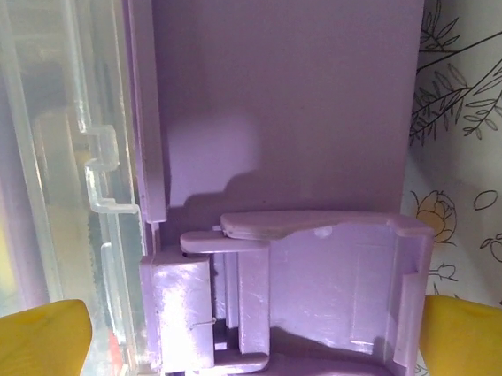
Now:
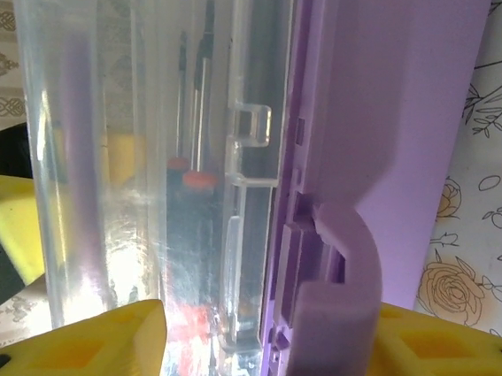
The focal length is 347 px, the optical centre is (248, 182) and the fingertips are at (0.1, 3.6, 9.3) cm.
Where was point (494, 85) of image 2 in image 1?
[483, 70]
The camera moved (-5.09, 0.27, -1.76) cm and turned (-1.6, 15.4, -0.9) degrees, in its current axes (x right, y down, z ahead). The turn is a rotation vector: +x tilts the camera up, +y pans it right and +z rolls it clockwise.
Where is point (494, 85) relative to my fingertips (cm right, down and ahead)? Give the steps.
Same point in image 1: (483, 70)
Lens distortion: small
Corrected for the turn = (483, 70) rotated by (1.6, -15.4, 0.9) degrees = (368, 77)
Parallax in x = 368 - 494 = -126 px
Pixels from centre = 368 - 248 = 120 px
Depth = (focal length · move right - pixels from centre · move ahead) / parallax = (347 · (-5.09) - 120 · (-1.76)) / (-126) = (-1766.23 - (-211.2)) / (-126) = -1555.03 / (-126) = 12.3 cm
Right of the camera = (x - centre x) · depth / focal length = (494 - 248) · 12.3 / 347 = 8.7 cm
Down from the camera = (y - centre y) · depth / focal length = (85 - 182) · 12.3 / 347 = -3.4 cm
Offset = (right, down, depth) - fingertips = (8.7, -3.4, 12.3) - (0.1, 3.6, 9.3) = (8.6, -7.0, 3.0) cm
If I closed now, would that point be between the fingertips? no
